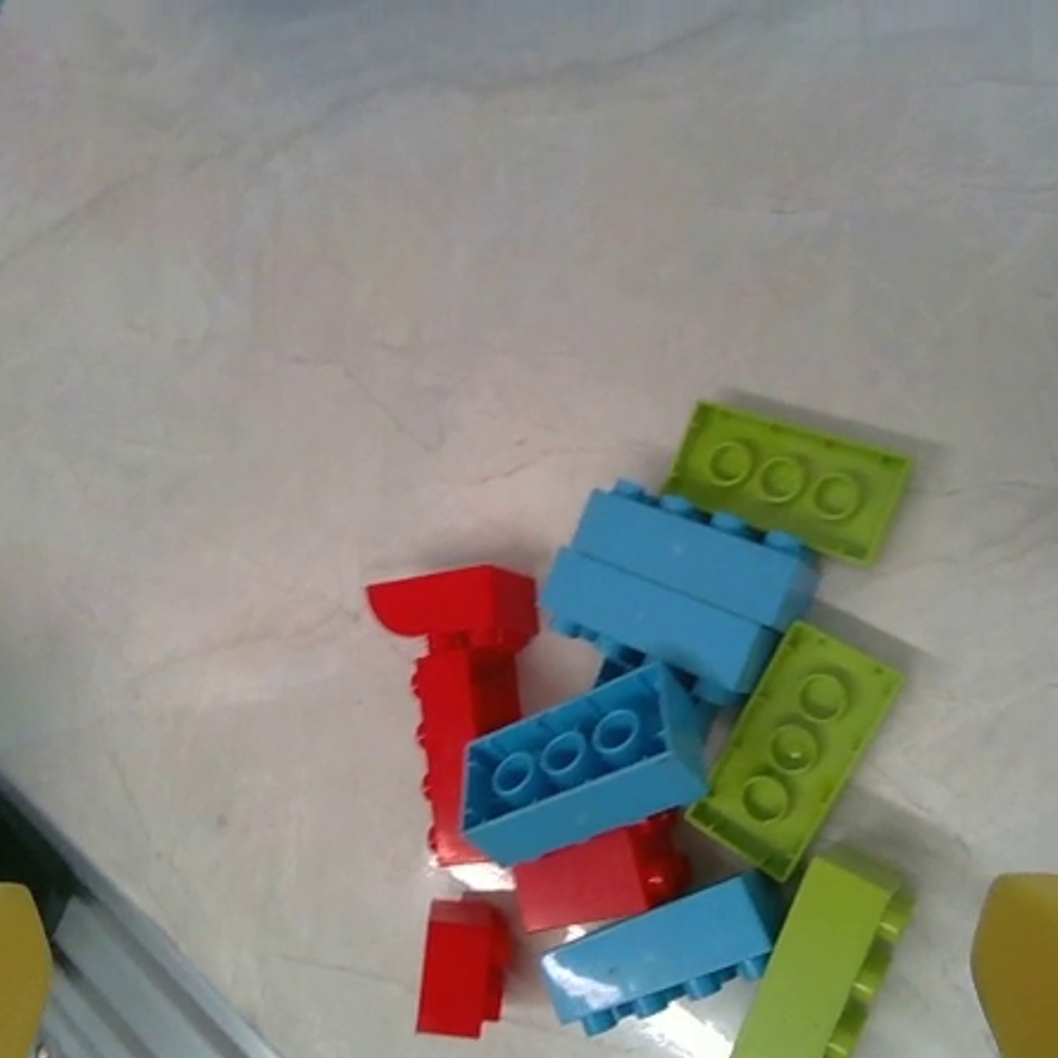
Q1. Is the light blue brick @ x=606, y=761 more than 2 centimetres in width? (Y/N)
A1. Y

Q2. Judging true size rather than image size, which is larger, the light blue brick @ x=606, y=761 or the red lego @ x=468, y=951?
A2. the light blue brick

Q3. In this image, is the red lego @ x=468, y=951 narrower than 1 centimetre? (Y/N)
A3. N

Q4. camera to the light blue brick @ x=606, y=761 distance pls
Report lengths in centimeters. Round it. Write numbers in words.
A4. twenty-four centimetres

